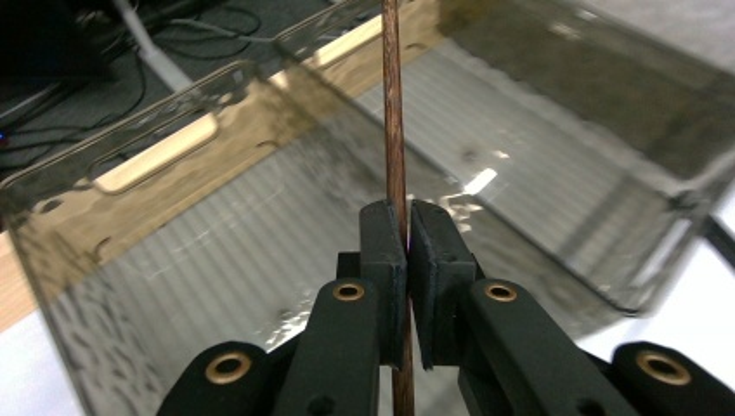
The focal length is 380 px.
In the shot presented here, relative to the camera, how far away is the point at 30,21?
1.06m

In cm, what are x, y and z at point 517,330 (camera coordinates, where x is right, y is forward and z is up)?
(2.5, 6.2, -2.0)

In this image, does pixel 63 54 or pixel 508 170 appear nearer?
pixel 508 170

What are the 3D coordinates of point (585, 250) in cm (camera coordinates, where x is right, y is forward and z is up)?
(14.5, 24.9, -2.8)

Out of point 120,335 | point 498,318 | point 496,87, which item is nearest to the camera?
point 498,318

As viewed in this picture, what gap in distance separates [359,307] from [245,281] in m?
0.19

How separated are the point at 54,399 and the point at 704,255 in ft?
1.34

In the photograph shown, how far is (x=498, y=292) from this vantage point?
73mm

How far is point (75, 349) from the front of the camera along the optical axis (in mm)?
161

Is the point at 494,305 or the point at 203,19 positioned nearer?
the point at 494,305

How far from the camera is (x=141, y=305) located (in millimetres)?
235

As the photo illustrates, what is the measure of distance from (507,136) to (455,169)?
0.181ft

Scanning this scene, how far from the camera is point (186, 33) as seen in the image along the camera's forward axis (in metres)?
1.46

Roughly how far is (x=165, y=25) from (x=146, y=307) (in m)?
1.63

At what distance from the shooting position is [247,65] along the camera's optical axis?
9.50 inches

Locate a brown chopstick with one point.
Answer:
[394, 130]

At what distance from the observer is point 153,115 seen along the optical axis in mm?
226

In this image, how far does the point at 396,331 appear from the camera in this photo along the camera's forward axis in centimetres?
8.1
